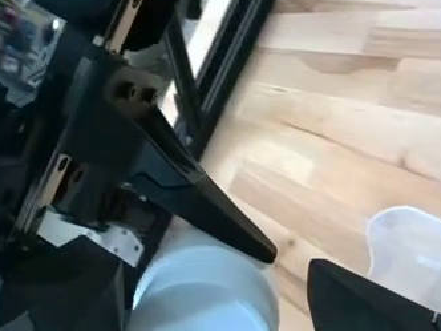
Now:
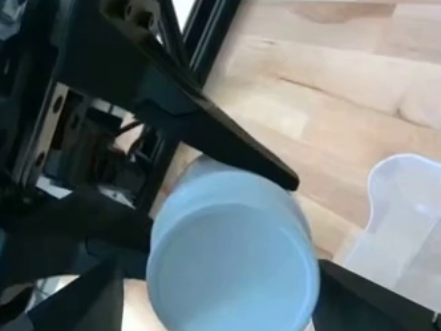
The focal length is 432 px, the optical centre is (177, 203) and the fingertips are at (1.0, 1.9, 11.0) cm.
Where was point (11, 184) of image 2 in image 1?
[13, 232]
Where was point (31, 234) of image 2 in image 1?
[25, 282]
